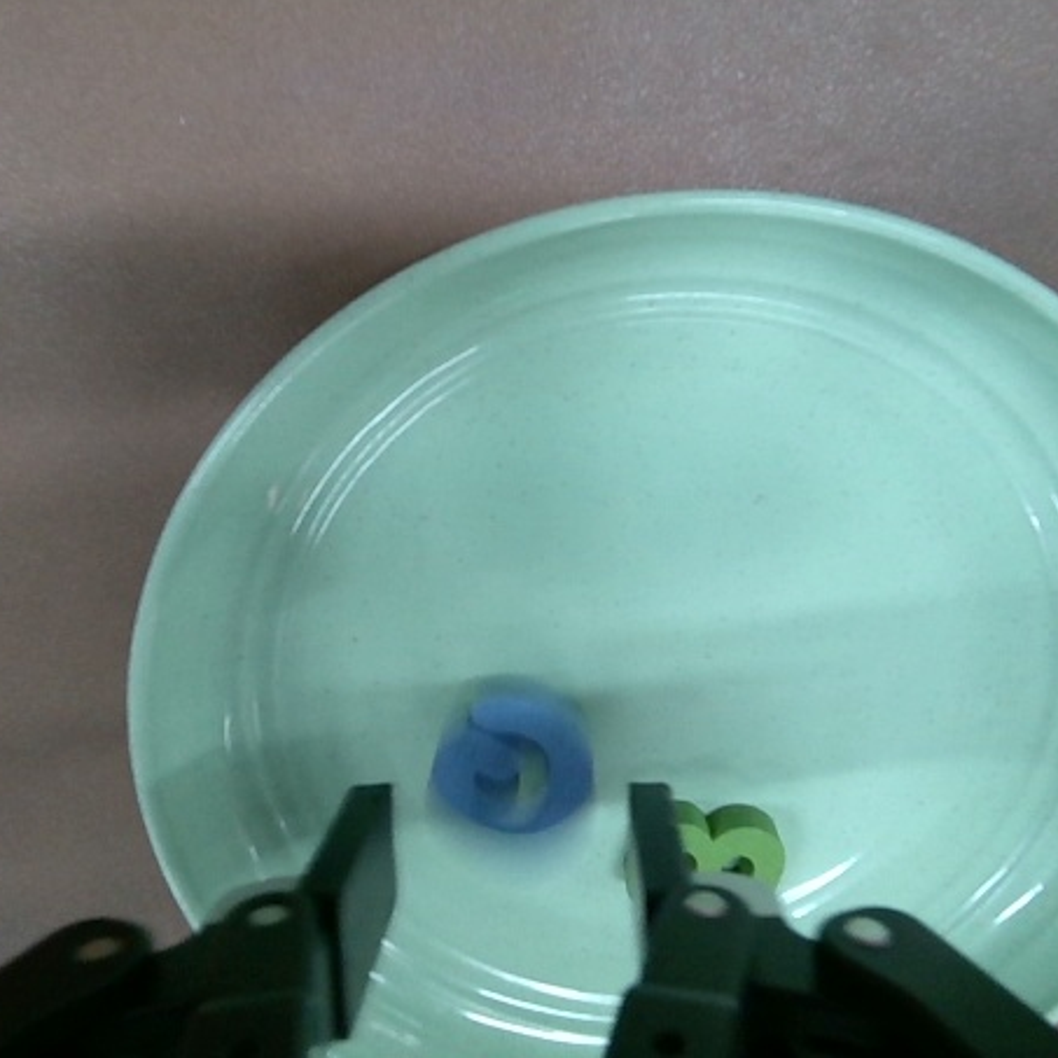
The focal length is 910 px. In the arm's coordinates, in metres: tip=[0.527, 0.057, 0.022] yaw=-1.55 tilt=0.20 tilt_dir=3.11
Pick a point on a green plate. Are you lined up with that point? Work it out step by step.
Green plate: at (762, 472)
Spot straight below the gripper: (513, 778)
Offset right in the picture ≈ 0.047 m
Offset up in the picture ≈ 0.060 m
Picture right, in the arm's axes = (cos(yaw), sin(yaw)) = (cos(-1.55), sin(-1.55)) = (0.021, -1.000)
Picture up, in the arm's axes = (-sin(yaw), cos(yaw)) = (1.000, 0.021)
Move = offset right × picture right + offset up × picture up = 0.047 × (0.021, -1.000) + 0.060 × (1.000, 0.021) = (0.061, -0.046) m
New position = tip + move = (0.527, 0.057) + (0.061, -0.046) = (0.588, 0.011) m
Length of the move = √(0.061² + (-0.046)²) = 0.076 m
Lined up (within 0.02 m)? 0.076 ≥ 0.02, so no
